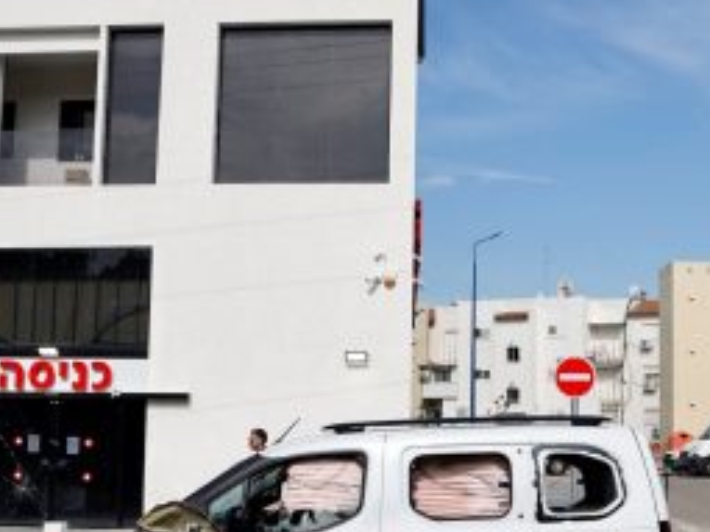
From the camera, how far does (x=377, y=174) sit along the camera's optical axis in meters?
24.8

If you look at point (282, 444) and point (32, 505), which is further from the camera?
point (32, 505)

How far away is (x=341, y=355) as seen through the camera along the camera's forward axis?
78.4ft

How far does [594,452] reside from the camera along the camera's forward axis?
26.9 ft

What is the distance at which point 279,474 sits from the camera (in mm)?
8233

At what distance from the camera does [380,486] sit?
8027mm

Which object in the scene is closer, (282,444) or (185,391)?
(282,444)

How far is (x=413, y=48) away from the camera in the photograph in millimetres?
24985

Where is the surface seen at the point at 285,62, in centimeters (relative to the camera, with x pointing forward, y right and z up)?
(2556, -138, 409)

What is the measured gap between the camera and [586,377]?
18.8 metres

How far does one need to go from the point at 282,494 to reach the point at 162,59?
18921 millimetres

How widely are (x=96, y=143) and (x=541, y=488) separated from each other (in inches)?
770

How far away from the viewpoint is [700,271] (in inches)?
2961

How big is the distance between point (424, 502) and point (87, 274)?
18.4 m

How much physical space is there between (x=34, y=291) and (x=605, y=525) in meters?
19.4

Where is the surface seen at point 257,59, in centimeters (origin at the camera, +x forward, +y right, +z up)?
(2564, -194, 415)

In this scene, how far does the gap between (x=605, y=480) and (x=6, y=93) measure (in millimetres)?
23437

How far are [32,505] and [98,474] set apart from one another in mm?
1430

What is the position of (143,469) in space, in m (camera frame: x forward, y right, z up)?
(24.49, -4.11, -3.99)

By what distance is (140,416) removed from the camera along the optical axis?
2479 centimetres
